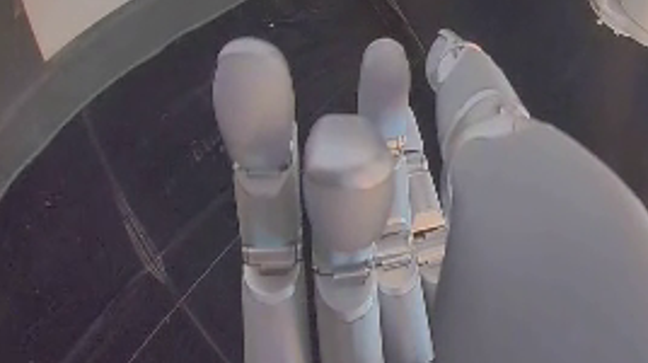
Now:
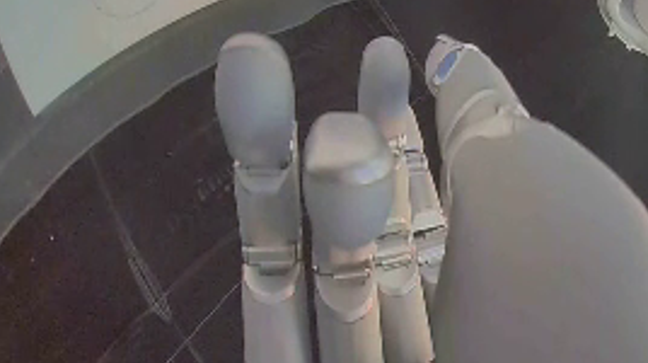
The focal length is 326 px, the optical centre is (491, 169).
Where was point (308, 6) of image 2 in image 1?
out of view
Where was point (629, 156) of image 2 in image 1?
[618, 126]
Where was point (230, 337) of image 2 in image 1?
[224, 295]
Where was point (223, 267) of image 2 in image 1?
[218, 227]
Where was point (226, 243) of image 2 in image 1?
[220, 203]
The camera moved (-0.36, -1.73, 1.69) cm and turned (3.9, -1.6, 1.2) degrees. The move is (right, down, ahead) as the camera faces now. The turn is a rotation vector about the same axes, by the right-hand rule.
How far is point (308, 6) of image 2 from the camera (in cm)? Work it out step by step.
Same point in image 1: out of view, so can't triangulate
Estimated depth ≈ 30.7 cm
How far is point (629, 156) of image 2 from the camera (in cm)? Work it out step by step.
Same point in image 1: (618, 126)
Lens distortion: too large to triangulate
Estimated depth ≈ 105.1 cm
